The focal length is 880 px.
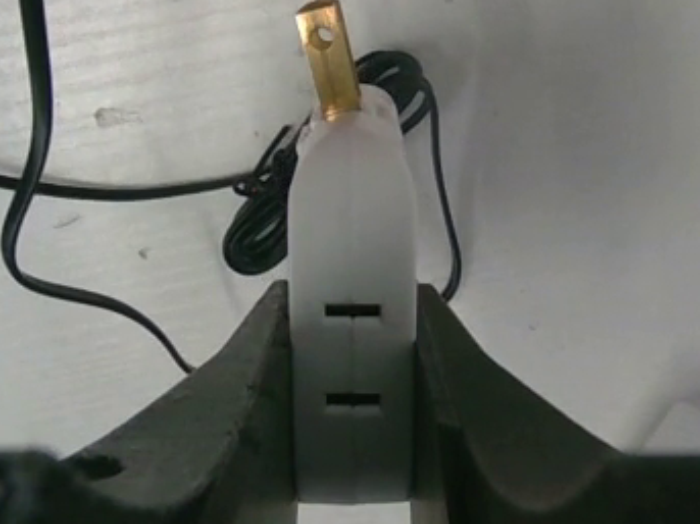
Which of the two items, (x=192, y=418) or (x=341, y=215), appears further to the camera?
(x=341, y=215)

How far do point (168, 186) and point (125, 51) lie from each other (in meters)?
0.034

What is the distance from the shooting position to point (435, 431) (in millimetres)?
95

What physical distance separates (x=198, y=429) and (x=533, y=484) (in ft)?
0.110

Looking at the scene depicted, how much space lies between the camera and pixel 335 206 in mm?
119

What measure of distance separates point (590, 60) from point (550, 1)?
0.017 meters

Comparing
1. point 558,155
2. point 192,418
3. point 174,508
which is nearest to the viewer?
point 174,508

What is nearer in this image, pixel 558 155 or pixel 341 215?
pixel 341 215

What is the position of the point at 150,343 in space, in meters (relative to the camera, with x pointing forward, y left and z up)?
(0.233, 0.052, -0.020)

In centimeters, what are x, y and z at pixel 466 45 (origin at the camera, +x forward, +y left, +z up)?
(20.1, -2.7, 5.1)

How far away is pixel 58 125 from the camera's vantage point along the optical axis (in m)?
0.213

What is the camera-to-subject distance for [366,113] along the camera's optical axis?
0.423 ft

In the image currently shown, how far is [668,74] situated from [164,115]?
119 millimetres

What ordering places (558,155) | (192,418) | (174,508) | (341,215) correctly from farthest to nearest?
(558,155) → (341,215) → (192,418) → (174,508)

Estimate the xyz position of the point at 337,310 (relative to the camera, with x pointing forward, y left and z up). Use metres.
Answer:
(0.121, 0.002, -0.006)

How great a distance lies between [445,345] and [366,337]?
0.014 metres

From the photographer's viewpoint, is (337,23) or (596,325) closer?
(337,23)

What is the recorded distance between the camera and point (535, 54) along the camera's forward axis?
20.1 cm

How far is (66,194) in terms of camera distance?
0.713 ft

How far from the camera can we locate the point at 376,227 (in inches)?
4.70

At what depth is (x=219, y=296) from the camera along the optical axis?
227 mm

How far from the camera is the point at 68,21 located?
0.204 meters

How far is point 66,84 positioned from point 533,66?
11.1cm
